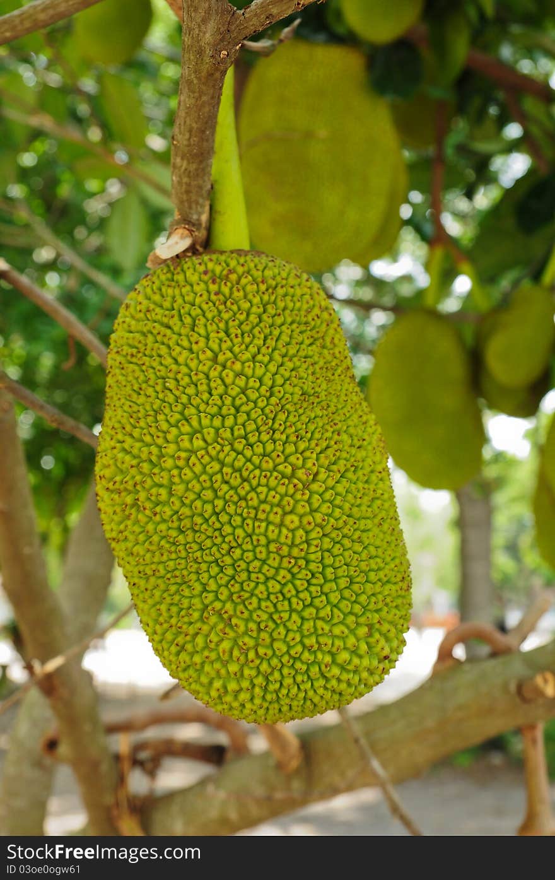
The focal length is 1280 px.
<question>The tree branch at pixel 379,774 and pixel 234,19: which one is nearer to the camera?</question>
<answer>Pixel 234,19</answer>
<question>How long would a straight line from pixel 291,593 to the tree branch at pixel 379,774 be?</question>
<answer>382 millimeters</answer>
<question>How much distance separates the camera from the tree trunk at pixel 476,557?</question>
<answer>4760 millimeters</answer>
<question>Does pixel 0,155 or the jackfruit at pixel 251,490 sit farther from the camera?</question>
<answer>Pixel 0,155</answer>
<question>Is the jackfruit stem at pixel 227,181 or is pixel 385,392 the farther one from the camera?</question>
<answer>Pixel 385,392</answer>
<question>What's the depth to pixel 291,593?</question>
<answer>940 millimeters</answer>
